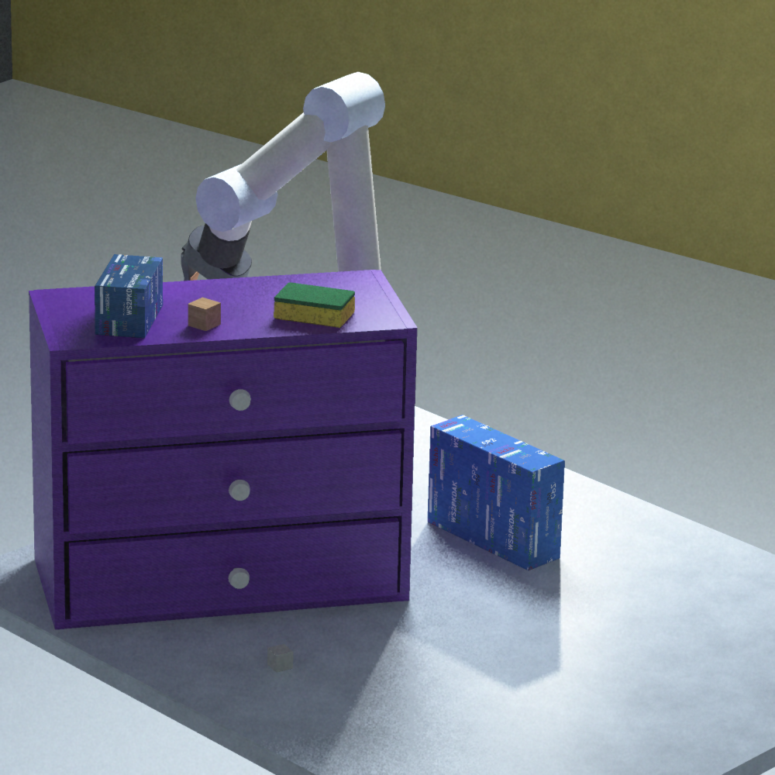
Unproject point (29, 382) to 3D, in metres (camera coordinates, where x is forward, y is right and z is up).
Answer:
(7.138, -0.796, 0.011)

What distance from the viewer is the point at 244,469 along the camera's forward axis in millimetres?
4179

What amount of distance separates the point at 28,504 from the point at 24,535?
15.0cm

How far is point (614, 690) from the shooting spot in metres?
4.102

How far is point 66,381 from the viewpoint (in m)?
4.106

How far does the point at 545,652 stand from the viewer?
4192mm

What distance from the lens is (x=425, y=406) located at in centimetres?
706.5

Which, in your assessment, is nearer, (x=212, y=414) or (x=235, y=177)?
(x=212, y=414)

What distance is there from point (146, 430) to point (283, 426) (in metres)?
0.180

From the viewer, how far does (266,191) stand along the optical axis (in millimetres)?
4501

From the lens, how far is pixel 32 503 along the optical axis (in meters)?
6.553

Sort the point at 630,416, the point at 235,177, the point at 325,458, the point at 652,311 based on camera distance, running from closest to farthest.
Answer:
the point at 325,458 → the point at 235,177 → the point at 630,416 → the point at 652,311

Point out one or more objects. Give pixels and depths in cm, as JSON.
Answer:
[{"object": "cube", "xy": [204, 314], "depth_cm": 413.5}]

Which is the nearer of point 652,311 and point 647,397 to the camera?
point 647,397

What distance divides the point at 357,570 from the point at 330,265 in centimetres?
362.9

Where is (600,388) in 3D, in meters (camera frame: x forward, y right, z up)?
(7.181, 0.475, -0.003)

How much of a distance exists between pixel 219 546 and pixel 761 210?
3.814 meters

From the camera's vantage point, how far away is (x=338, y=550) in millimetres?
4256
